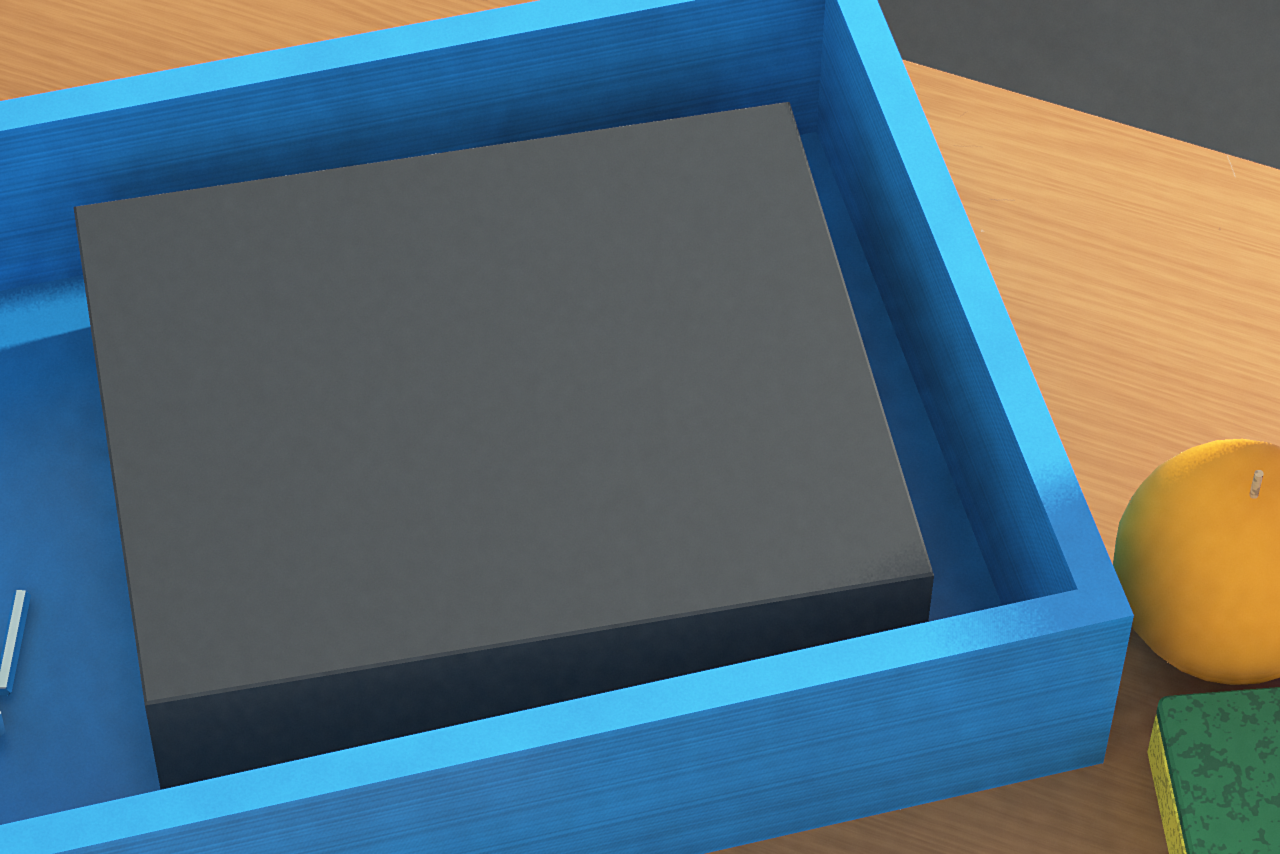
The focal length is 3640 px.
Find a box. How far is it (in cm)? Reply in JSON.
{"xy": [486, 435], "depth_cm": 103.2}
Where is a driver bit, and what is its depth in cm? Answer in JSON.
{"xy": [13, 640], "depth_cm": 105.2}
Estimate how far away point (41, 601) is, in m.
1.065
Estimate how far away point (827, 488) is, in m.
1.021
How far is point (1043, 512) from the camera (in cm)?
100.2
